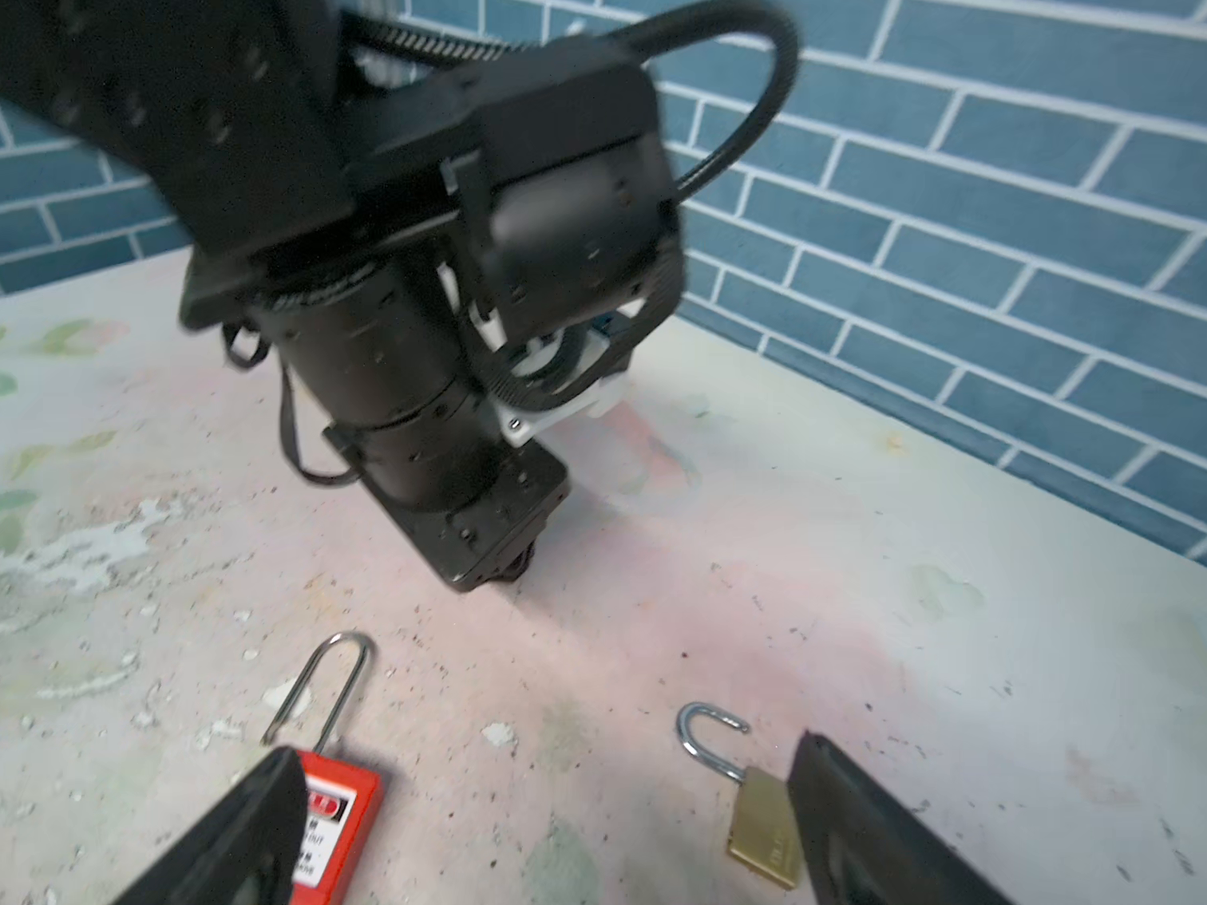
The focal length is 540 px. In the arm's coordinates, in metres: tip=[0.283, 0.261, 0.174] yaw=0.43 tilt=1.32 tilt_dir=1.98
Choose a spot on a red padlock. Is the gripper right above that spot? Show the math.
Red padlock: at (345, 788)
Spot straight below the gripper: below the picture
Gap right in the picture ≈ -0.066 m
Gap up in the picture ≈ 0.046 m
Picture right, in the arm's axes = (cos(yaw), sin(yaw)) = (cos(0.43), sin(0.43)) = (0.909, 0.417)
Picture up, in the arm's axes = (-sin(yaw), cos(yaw)) = (-0.417, 0.909)
Move = gap right × picture right + gap up × picture up = -0.066 × (0.909, 0.417) + 0.046 × (-0.417, 0.909) = (-0.079, 0.014) m
Goal = tip + move = (0.283, 0.261) + (-0.079, 0.014) = (0.204, 0.275) m
Length of the move = √((-0.079)² + 0.014²) = 0.080 m
Lined up (within 0.02 m)? 0.080 ≥ 0.02, so no
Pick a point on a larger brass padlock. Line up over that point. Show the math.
Larger brass padlock: at (765, 831)
Spot straight below the gripper: below the picture
Gap right in the picture ≈ 0.108 m
Gap up in the picture ≈ 0.037 m
Picture right, in the arm's axes = (cos(yaw), sin(yaw)) = (cos(0.43), sin(0.43)) = (0.909, 0.417)
Picture up, in the arm's axes = (-sin(yaw), cos(yaw)) = (-0.417, 0.909)
Move = gap right × picture right + gap up × picture up = 0.108 × (0.909, 0.417) + 0.037 × (-0.417, 0.909) = (0.083, 0.079) m
Goal = tip + move = (0.283, 0.261) + (0.083, 0.079) = (0.366, 0.340) m
Length of the move = √(0.083² + 0.079²) = 0.115 m
Lined up already (within 0.02 m)? 0.115 ≥ 0.02, so no
